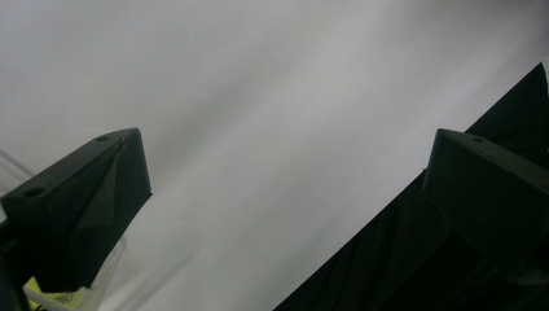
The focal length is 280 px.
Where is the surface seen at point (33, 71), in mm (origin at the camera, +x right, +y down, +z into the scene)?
(-132, -46, 152)

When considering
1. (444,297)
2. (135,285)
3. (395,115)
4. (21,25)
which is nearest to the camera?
(21,25)

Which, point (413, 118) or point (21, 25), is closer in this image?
point (21, 25)

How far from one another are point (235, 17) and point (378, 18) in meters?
0.101

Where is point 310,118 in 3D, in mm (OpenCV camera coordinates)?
(25, -27, 201)

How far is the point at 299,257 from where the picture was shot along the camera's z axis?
227mm

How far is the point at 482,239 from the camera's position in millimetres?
71

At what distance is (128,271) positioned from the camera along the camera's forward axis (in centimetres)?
19.3

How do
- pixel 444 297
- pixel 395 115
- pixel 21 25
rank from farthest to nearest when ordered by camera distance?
pixel 444 297, pixel 395 115, pixel 21 25

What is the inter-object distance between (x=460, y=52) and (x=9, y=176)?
319mm

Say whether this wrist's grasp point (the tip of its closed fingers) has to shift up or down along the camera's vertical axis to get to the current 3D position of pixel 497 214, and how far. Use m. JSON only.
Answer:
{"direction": "down", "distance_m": 0.019}

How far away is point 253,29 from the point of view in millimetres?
176

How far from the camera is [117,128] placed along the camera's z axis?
169 mm

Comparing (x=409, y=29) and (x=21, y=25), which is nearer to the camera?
(x=21, y=25)

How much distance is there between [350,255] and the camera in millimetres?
301

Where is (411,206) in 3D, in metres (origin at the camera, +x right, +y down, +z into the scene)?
(0.144, 0.054, 0.296)

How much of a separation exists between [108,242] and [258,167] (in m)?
0.135

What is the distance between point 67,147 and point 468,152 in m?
0.197

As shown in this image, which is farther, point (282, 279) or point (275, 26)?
point (282, 279)

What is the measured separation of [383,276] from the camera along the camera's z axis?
12.00 inches

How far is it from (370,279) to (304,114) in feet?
0.699

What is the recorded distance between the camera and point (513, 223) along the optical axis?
6.3cm

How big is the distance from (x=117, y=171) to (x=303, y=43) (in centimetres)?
15.2

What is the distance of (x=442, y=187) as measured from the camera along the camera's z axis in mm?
83

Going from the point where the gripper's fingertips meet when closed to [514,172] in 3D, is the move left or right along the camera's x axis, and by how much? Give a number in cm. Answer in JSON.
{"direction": "right", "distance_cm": 4.9}

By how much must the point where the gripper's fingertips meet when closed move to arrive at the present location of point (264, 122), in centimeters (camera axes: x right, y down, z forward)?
(-1.1, -1.8, 8.5)

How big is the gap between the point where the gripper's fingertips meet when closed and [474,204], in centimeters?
6.1
